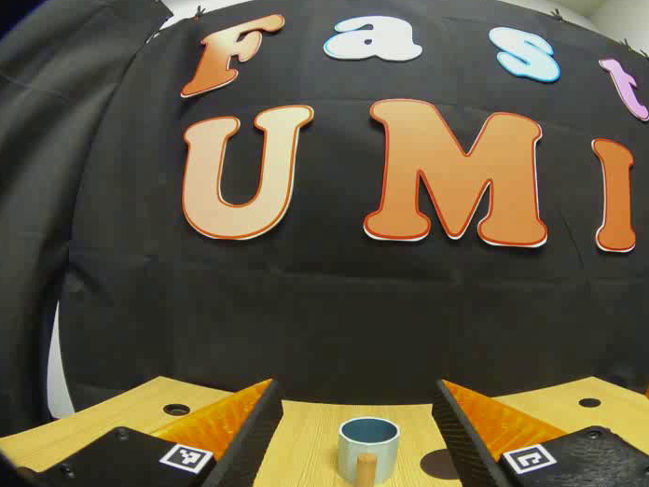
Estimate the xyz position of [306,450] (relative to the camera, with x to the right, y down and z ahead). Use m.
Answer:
(-0.039, 0.362, 0.359)

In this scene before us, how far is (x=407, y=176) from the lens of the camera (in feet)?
1.742

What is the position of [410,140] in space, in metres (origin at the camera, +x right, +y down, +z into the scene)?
(0.163, -0.229, 0.531)

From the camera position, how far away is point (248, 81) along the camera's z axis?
608 mm

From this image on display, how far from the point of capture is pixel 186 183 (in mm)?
605

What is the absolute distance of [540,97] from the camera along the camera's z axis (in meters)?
0.498

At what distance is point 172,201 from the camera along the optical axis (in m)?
0.607

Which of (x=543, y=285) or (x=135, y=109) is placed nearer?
(x=543, y=285)

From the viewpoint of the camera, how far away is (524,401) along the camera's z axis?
438 mm

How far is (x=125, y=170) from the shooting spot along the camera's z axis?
0.583 m

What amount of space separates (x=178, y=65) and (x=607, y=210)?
1163 millimetres

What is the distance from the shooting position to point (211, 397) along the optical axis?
516 millimetres

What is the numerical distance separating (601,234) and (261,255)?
0.725m

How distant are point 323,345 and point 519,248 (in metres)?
0.454

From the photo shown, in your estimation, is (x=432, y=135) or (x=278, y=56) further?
(x=278, y=56)

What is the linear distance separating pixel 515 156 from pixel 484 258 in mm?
256

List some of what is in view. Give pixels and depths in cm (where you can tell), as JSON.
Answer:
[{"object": "pale blue cup", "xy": [371, 443]}, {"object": "dark round coaster", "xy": [440, 465], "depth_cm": 29.3}]

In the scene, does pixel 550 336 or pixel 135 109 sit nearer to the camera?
pixel 550 336
